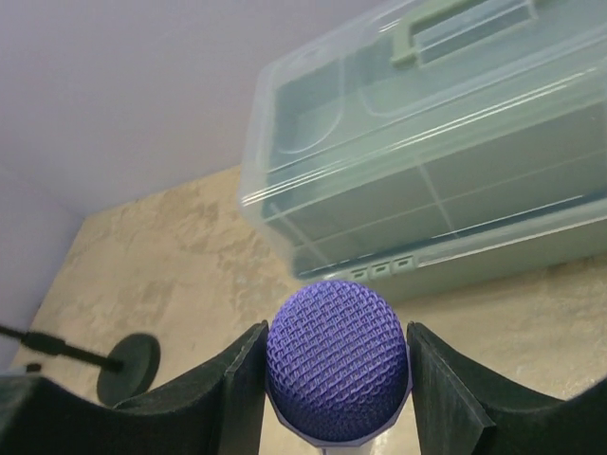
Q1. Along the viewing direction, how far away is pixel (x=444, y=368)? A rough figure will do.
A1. Approx. 9 cm

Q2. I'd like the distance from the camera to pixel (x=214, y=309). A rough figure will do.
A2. Approx. 59 cm

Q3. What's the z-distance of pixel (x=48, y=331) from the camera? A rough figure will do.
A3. Approx. 81 cm

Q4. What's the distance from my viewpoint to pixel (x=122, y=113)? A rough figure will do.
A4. Approx. 71 cm

